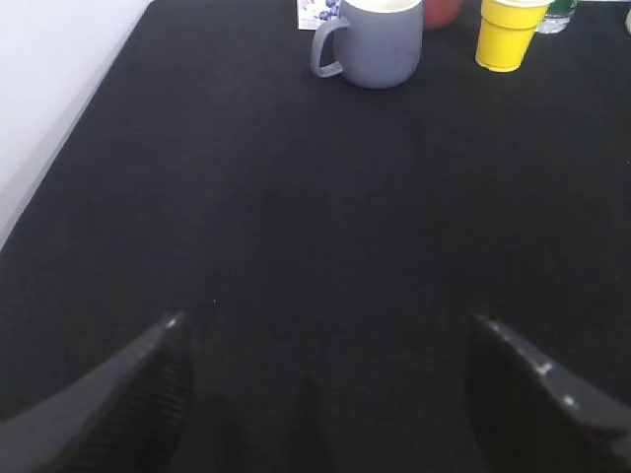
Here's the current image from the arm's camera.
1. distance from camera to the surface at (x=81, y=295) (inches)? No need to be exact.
About 13 inches.
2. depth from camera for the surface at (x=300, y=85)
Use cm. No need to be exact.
About 51 centimetres.
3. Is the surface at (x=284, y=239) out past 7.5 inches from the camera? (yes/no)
Yes.
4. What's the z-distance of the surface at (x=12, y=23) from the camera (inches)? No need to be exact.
About 17 inches.
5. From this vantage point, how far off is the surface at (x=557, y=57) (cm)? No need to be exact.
About 54 centimetres.
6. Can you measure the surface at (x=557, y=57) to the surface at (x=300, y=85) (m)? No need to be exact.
About 0.29 metres.
